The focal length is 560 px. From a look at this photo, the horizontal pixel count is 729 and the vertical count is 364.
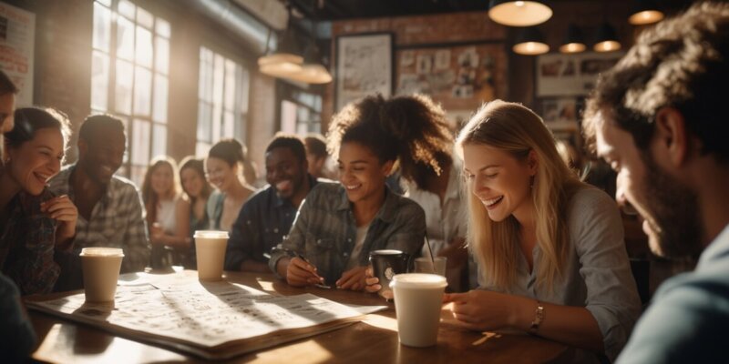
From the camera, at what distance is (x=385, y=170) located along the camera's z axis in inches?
89.4

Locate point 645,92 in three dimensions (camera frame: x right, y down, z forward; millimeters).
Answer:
(395, -126, 790)

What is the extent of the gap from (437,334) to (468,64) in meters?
5.59

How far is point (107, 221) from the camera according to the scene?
2.51 m

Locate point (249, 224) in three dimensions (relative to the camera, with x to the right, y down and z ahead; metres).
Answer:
(-0.59, 0.22, 2.87)

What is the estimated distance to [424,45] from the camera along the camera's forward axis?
21.5ft

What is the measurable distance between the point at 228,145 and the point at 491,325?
3091 mm

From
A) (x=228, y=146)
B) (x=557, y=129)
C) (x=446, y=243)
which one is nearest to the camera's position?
(x=446, y=243)

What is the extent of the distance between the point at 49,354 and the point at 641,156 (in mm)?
1013

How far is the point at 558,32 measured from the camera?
6.54 metres

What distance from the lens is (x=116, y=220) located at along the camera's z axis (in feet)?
8.27

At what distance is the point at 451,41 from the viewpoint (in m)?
6.46

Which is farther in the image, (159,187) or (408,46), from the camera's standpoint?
(408,46)

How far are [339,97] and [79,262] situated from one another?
5027 millimetres

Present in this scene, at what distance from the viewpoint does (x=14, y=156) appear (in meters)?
1.91

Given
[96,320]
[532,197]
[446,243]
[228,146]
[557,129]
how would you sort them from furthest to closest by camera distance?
[557,129] → [228,146] → [446,243] → [532,197] → [96,320]

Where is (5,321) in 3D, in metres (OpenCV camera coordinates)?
(-0.50, 0.19, 0.78)

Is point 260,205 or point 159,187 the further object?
point 159,187

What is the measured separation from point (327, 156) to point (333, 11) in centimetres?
317

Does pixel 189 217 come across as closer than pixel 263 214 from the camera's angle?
No

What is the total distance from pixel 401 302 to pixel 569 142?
5623 mm

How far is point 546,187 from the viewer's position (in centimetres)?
154

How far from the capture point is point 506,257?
1638 millimetres
